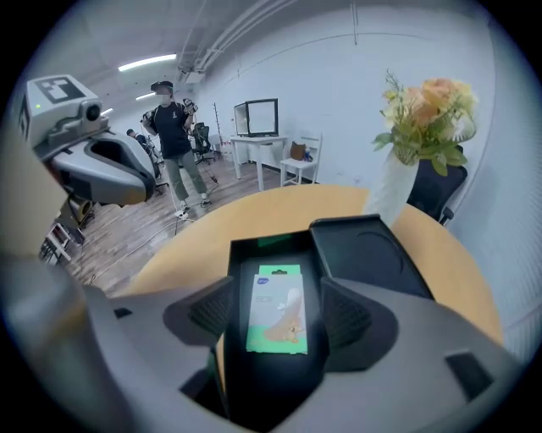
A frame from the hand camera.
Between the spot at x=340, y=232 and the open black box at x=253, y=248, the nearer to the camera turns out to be the spot at x=340, y=232.
